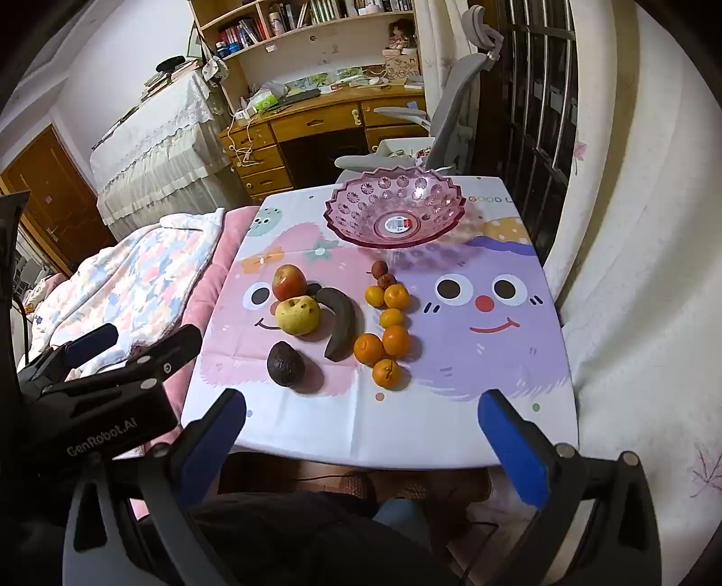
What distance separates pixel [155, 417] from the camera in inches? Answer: 2.8
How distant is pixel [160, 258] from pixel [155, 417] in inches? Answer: 46.8
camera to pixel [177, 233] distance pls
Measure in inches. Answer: 38.8
